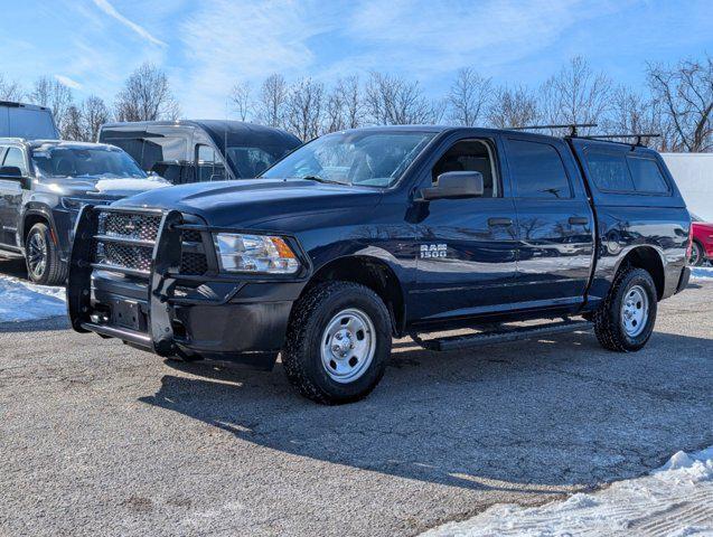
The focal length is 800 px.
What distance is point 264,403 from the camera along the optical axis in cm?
514

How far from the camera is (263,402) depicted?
517cm

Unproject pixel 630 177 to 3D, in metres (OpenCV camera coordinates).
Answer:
(2.67, -0.89, 7.81)

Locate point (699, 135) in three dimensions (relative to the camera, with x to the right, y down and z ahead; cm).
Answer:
(1751, -678, 4097)

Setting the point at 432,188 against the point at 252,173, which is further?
the point at 252,173

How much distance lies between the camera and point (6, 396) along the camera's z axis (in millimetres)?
5094

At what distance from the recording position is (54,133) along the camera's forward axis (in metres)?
15.9

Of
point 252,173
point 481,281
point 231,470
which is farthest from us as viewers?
point 252,173

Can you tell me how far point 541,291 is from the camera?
21.5 ft

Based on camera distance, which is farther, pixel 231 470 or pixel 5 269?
pixel 5 269

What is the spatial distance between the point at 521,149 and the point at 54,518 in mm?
4644

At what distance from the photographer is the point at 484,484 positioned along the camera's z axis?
3.92 meters

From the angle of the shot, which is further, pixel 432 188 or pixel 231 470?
pixel 432 188

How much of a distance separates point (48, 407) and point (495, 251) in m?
3.28

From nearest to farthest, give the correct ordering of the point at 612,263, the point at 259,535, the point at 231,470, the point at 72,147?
1. the point at 259,535
2. the point at 231,470
3. the point at 612,263
4. the point at 72,147

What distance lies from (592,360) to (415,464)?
138 inches

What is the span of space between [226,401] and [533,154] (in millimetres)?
3319

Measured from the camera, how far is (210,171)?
1423cm

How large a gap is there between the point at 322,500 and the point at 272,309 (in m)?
1.39

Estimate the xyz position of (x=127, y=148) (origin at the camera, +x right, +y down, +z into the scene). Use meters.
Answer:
(-4.70, -2.47, 16.42)

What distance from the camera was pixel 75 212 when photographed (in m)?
9.97

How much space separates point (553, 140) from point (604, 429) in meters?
2.96

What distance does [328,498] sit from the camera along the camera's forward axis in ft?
12.1
